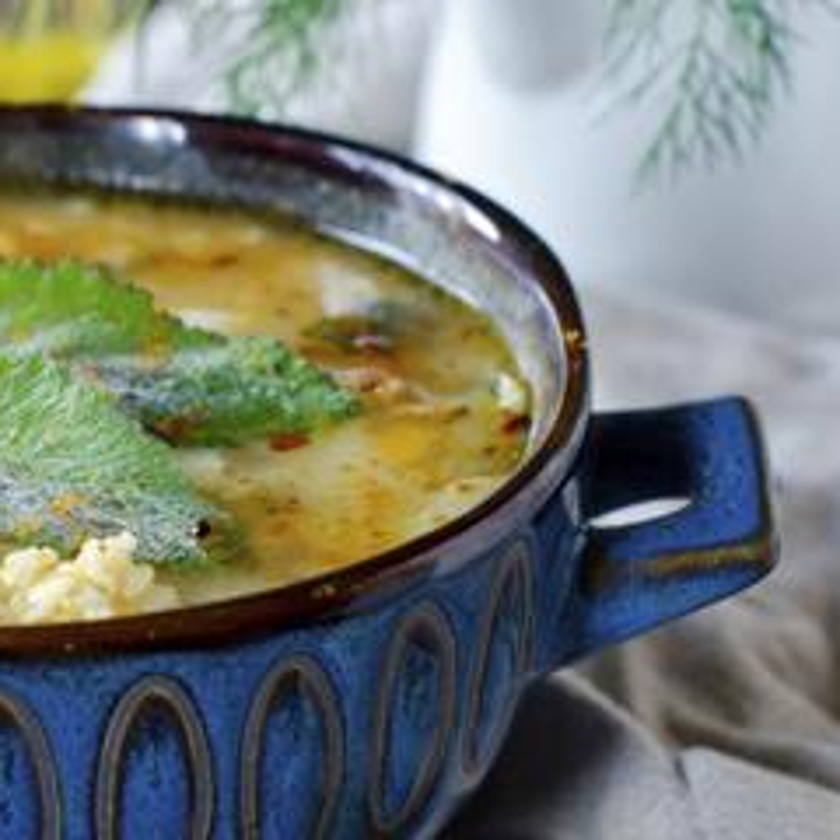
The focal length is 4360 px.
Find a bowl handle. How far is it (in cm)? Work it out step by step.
Position in the image: (677, 537)
Endpoints: (572, 659), (736, 397)
Size in pixels = √((736 - 572)² + (659 - 397)²) = 309 px
Physical size ≈ 3.9 cm
Distance = focal length · physical size / size in pixels = 4360 · 3.9 / 309 = 55.0 cm
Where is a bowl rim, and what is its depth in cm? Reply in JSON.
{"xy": [8, 642], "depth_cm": 48.8}
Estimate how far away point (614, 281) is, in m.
0.701
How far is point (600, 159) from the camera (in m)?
0.692
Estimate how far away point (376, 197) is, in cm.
59.7
